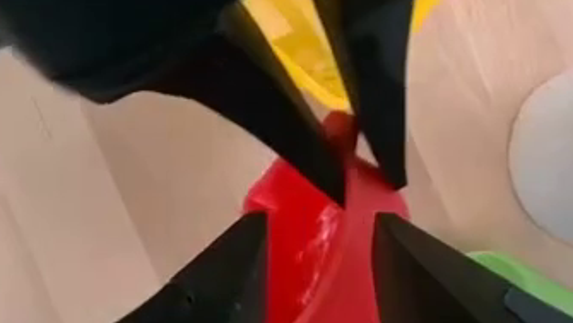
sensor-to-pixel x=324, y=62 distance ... 27 centimeters
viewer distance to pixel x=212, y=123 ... 27 centimeters
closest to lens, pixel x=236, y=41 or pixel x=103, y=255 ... Pixel x=236, y=41
